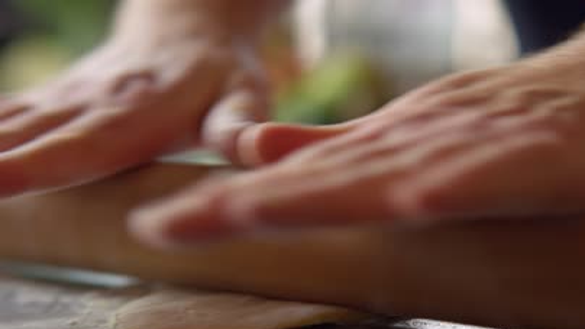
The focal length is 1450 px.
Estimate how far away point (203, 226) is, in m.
0.433
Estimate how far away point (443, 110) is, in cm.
50.9
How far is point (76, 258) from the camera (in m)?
0.613
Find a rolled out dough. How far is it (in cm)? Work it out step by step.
Pixel: (217, 315)
Opposite edges: (116, 318), (365, 315)
Span in the image = √((365 − 116)² + (318 − 315)²) = 249 px
Real span ≈ 9.5 cm
Depth = focal length × real span / span in the image = 1450 × 9.5 / 249 = 55.3 cm
